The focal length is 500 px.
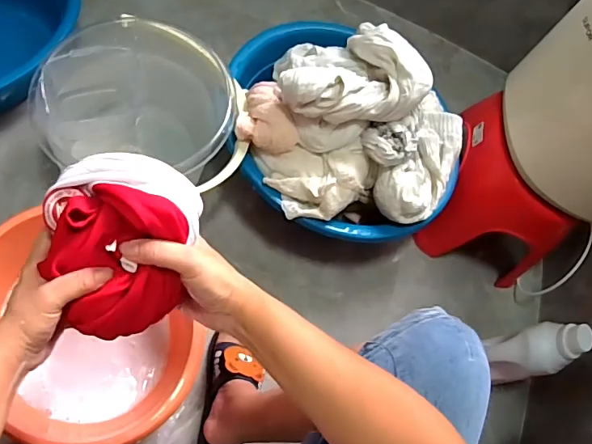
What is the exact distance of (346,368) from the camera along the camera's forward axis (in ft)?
1.252

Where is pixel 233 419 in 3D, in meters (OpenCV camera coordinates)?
(-0.086, 0.289, 0.685)

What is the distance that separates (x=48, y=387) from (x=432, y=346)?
0.614 metres

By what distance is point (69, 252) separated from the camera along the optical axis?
1.239 feet

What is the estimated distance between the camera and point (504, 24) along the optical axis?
119.0cm

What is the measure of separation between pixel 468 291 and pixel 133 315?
82.0 centimetres

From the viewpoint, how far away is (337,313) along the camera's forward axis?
0.884 metres

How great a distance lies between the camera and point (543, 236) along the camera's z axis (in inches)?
34.10

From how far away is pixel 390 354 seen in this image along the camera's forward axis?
449 millimetres

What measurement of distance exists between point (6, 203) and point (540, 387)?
3.746 feet

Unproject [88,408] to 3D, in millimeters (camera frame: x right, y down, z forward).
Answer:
(-319, 295, 697)

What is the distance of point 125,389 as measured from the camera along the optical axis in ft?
2.346

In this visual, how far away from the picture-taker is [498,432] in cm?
96.3

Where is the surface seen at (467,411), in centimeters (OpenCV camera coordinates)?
(15.8, 16.6, 40.5)

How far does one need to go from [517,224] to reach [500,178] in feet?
0.301

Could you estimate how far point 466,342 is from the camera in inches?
16.83
